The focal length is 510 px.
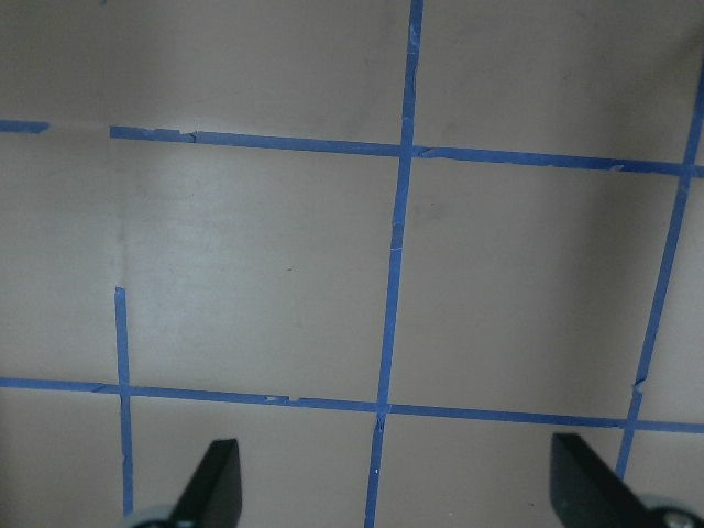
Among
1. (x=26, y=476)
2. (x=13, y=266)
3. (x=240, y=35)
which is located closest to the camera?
(x=240, y=35)

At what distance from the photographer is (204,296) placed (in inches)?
18.34

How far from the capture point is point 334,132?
431 millimetres

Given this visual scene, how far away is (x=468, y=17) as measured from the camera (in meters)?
0.41

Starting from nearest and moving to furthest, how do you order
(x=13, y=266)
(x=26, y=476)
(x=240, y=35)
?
1. (x=240, y=35)
2. (x=13, y=266)
3. (x=26, y=476)

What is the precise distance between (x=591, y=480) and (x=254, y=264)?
372 millimetres

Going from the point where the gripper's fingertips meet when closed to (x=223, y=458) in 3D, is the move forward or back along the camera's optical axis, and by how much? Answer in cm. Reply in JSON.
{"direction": "back", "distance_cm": 2.7}

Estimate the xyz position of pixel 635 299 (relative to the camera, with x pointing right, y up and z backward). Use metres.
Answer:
(0.253, -0.032, -0.460)

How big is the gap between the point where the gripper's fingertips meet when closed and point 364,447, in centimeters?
35.9

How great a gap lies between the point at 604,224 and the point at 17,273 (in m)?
0.53

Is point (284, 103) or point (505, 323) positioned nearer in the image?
point (284, 103)

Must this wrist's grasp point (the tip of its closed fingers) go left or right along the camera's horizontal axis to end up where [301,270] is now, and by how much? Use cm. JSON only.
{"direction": "left", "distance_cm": 5.9}

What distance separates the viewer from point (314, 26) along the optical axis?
0.41 metres

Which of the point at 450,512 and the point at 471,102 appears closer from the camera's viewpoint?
the point at 471,102

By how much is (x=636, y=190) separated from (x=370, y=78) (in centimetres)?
24.6

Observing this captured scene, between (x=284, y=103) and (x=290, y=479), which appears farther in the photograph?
(x=290, y=479)

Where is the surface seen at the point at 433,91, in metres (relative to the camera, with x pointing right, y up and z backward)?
(0.066, 0.142, -0.422)

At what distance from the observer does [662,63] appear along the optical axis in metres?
0.41

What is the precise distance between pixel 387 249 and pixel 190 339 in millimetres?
201

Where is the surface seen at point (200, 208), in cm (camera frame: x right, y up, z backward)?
(-13.4, 4.9, -44.7)

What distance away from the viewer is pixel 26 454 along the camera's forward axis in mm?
507

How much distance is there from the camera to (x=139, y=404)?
492mm

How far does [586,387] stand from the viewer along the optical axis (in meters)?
0.48

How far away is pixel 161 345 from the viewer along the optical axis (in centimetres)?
47.7

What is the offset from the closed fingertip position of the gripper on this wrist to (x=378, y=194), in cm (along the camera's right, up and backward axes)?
(1.0, 11.8, -28.1)

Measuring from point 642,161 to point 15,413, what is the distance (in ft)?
2.04

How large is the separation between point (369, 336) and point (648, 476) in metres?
0.31
